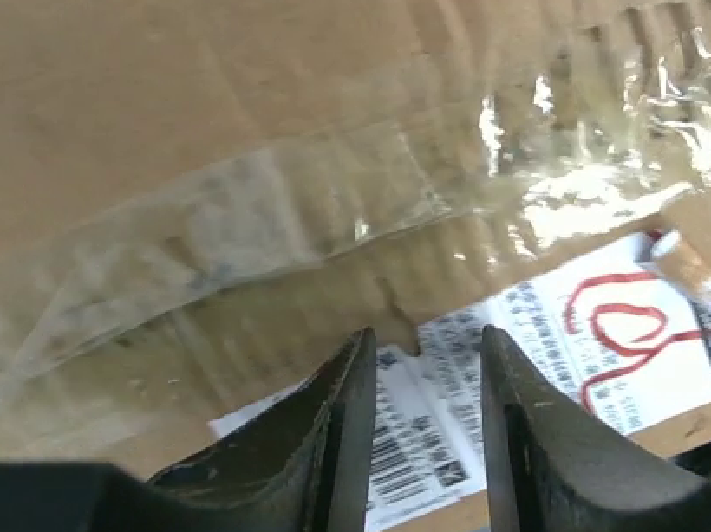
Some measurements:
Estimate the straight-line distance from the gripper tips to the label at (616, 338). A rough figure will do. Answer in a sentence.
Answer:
The label at (616, 338) sits 4 cm from the gripper's fingertips.
